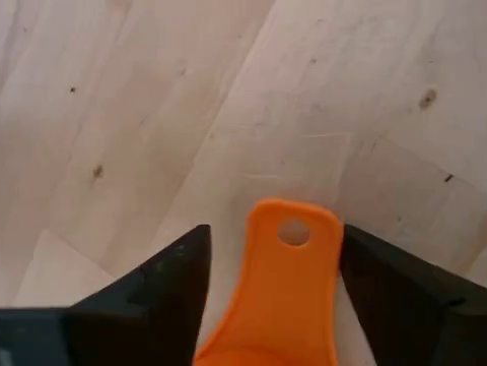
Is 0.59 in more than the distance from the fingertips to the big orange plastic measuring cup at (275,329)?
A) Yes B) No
B
